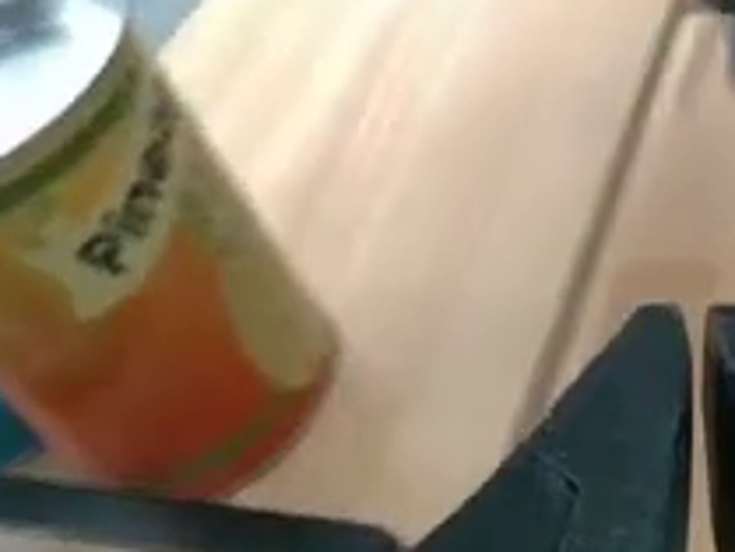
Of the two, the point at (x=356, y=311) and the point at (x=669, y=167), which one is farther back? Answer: The point at (x=669, y=167).
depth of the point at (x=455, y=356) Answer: ~271 millimetres.
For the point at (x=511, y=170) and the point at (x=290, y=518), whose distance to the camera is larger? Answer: The point at (x=511, y=170).
